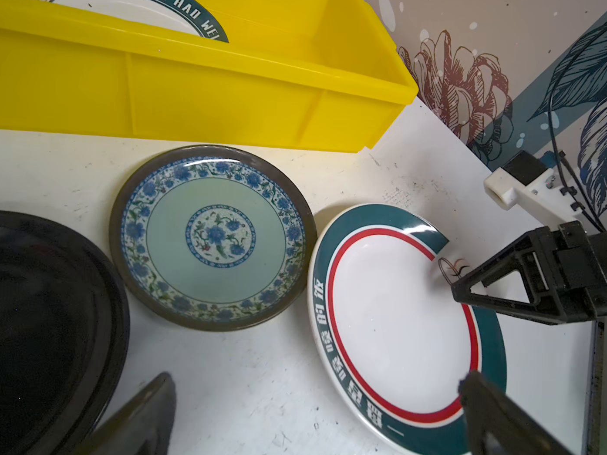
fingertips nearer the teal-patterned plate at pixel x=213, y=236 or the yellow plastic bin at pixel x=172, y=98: The teal-patterned plate
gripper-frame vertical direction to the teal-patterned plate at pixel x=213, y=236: Down
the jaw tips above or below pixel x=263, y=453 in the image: Above
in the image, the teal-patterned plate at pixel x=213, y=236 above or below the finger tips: Above
